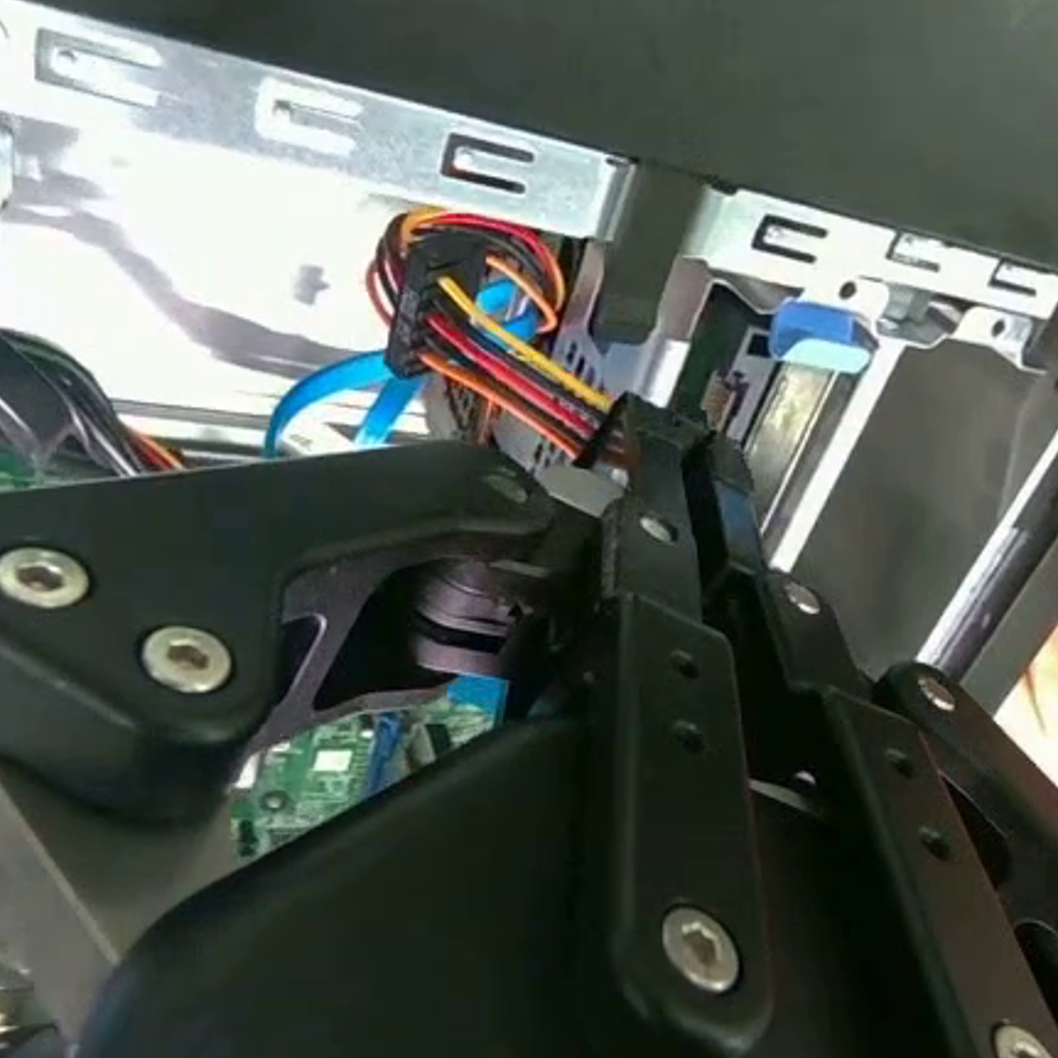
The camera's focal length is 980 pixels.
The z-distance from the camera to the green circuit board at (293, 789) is 40 centimeters.
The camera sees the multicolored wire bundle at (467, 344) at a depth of 16 centimeters.
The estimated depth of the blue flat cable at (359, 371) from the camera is 19 centimeters.
